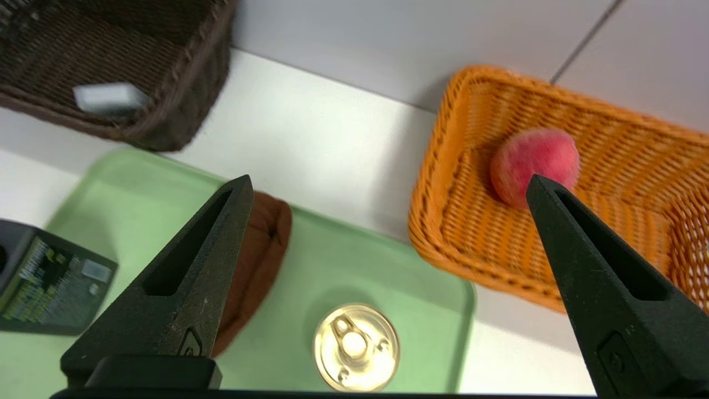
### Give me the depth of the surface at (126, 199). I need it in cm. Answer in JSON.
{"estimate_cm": 34.3}

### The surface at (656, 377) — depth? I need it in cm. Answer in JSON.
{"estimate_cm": 6.2}

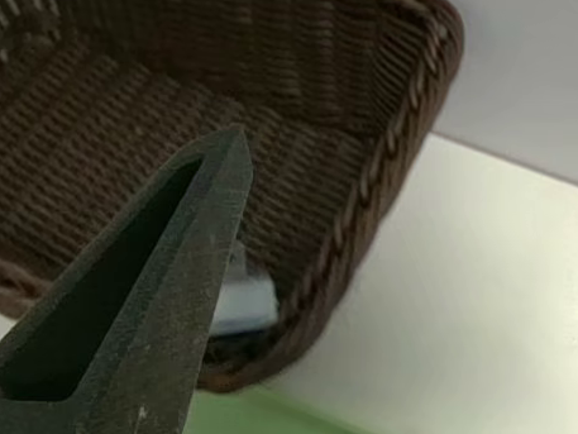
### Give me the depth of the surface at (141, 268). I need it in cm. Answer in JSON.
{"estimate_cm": 9.8}

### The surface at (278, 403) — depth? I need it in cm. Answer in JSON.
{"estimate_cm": 38.0}

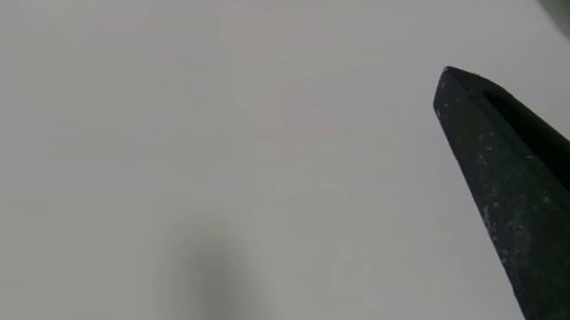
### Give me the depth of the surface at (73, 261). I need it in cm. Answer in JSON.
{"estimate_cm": 19.4}

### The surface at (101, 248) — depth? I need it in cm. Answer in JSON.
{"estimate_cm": 19.8}

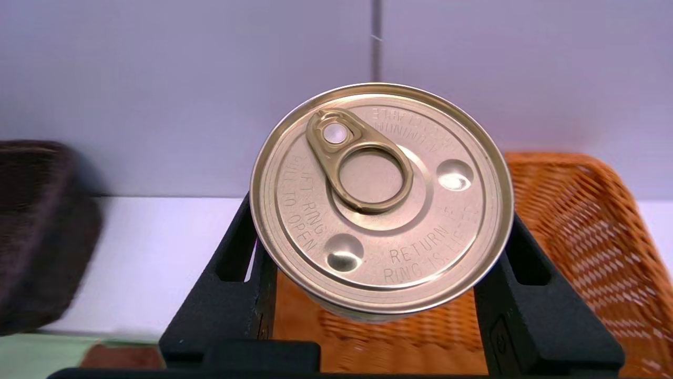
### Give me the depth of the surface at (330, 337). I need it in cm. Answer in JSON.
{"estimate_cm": 30.6}

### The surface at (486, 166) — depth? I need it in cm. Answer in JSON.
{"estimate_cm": 9.3}

